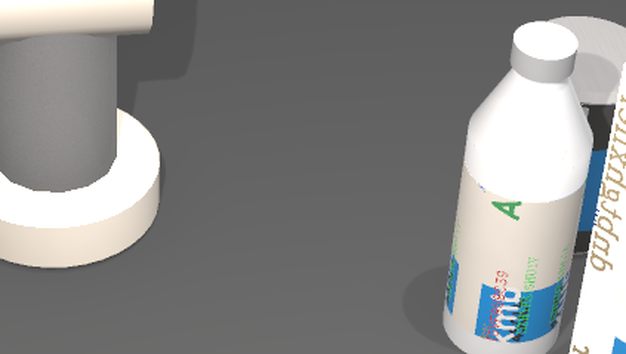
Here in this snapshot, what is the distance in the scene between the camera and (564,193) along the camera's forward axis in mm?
987

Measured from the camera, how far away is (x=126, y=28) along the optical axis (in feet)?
3.350

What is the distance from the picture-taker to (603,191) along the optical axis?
92.4 centimetres

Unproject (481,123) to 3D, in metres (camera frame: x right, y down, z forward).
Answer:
(0.079, -0.025, 0.984)

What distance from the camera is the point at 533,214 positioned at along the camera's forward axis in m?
0.989

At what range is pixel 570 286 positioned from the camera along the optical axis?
110.0cm

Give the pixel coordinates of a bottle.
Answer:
(520, 203)

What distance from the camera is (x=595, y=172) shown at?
3.536 ft

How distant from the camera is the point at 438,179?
116.1cm

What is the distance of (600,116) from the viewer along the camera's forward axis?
1.053 meters
